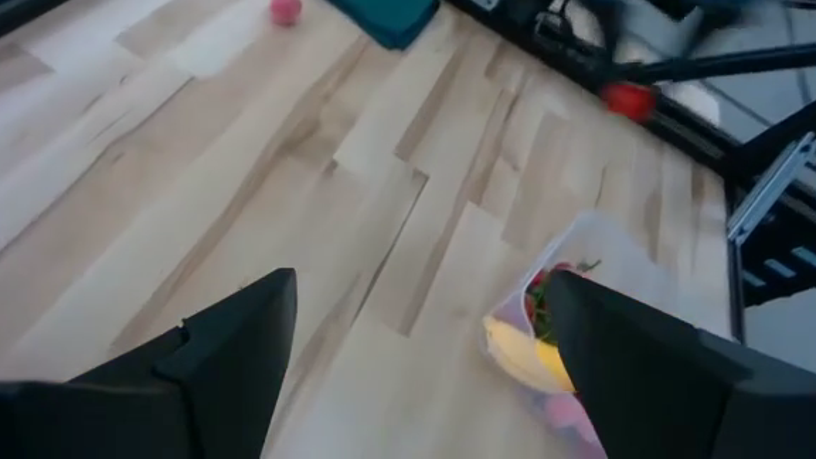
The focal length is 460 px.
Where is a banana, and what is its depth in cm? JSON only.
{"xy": [540, 373], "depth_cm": 34.5}
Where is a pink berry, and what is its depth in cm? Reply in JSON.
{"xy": [285, 0], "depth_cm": 46.5}
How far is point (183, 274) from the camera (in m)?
0.325
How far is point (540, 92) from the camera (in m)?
0.580
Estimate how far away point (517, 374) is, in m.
0.353
